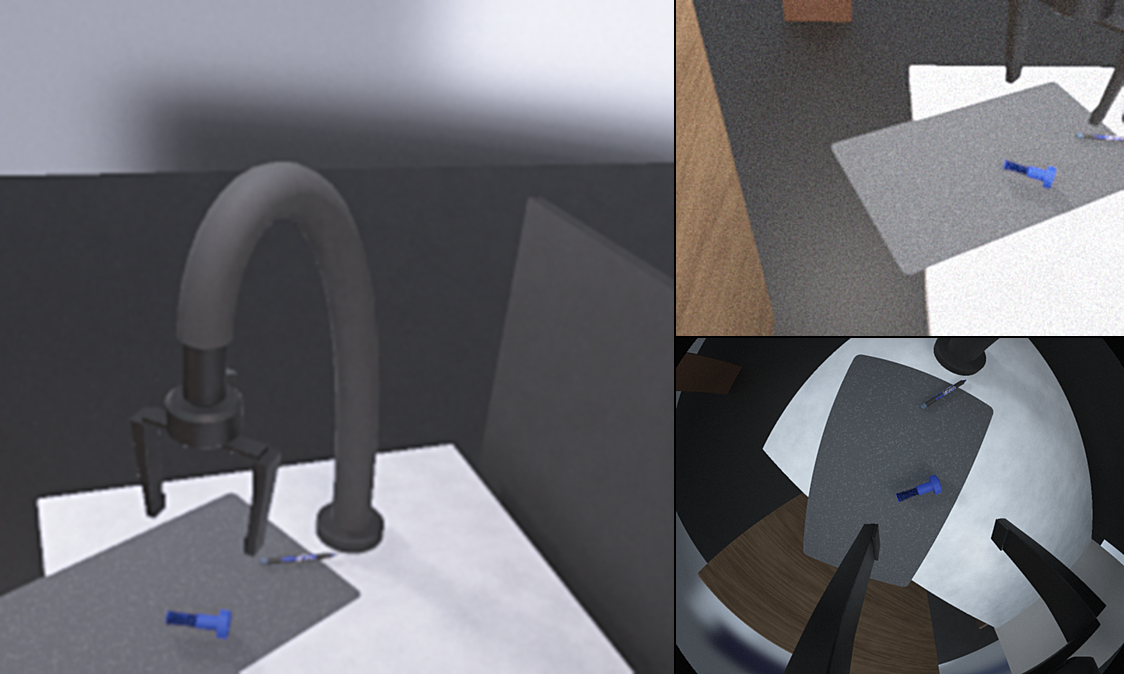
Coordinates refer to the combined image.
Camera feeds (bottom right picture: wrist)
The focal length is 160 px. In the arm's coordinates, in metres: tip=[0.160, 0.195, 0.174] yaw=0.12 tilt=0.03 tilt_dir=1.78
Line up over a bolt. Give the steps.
Bolt: at (922, 489)
Spot straight below the gripper: (921, 492)
Gap right in the image ≈ 0.000 m
Gap up in the image ≈ 0.005 m
Image right, in the arm's axes = (cos(yaw), sin(yaw)) = (cos(0.12), sin(0.12)) = (0.993, 0.120)
Image up, in the arm's axes = (-sin(yaw), cos(yaw)) = (-0.120, 0.993)
Move = gap right × image right + gap up × image up = 0.000 × (0.993, 0.120) + 0.005 × (-0.120, 0.993) = (-0.001, 0.005) m
New position = tip + move = (0.160, 0.195) + (-0.001, 0.005) = (0.159, 0.200) m
Length of the move = √((-0.001)² + 0.005²) = 0.005 m
Lined up to begin with (within 0.02 m)? 0.005 < 0.02, so yes
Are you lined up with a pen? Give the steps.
Pen: at (942, 394)
Spot straight below the gripper: (921, 492)
Gap right in the image ≈ 0.035 m
Gap up in the image ≈ 0.156 m
Image right, in the arm's axes = (cos(yaw), sin(yaw)) = (cos(0.12), sin(0.12)) = (0.993, 0.120)
Image up, in the arm's axes = (-sin(yaw), cos(yaw)) = (-0.120, 0.993)
Move = gap right × image right + gap up × image up = 0.035 × (0.993, 0.120) + 0.156 × (-0.120, 0.993) = (0.016, 0.159) m
New position = tip + move = (0.160, 0.195) + (0.016, 0.159) = (0.176, 0.354) m
Length of the move = √(0.016² + 0.159²) = 0.160 m
Lined up (within 0.02 m)? 0.160 ≥ 0.02, so no
